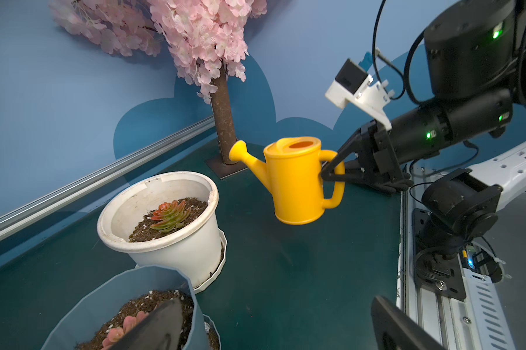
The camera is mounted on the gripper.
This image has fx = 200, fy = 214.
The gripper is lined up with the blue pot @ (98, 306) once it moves 19.9 cm to the left and 12.0 cm down.
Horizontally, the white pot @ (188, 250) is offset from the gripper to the left.
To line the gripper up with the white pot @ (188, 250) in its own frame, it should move 12.6 cm to the left and 11.2 cm down.
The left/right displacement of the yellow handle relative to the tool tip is 7.4 cm to the right.
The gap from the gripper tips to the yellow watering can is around 20.9 cm.
